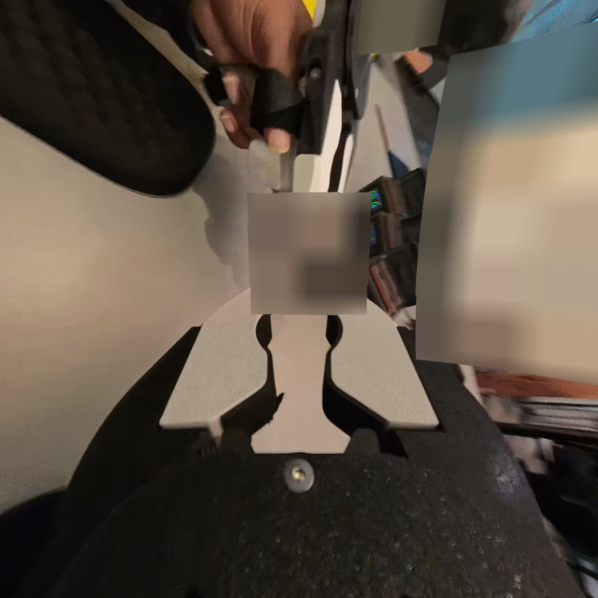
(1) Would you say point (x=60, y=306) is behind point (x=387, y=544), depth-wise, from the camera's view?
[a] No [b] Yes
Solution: [b]
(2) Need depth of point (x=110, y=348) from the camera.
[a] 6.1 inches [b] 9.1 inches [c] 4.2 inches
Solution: [a]
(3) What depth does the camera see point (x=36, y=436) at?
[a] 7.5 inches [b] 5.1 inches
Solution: [b]
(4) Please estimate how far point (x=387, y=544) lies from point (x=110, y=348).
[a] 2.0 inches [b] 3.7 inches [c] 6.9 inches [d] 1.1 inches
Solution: [c]
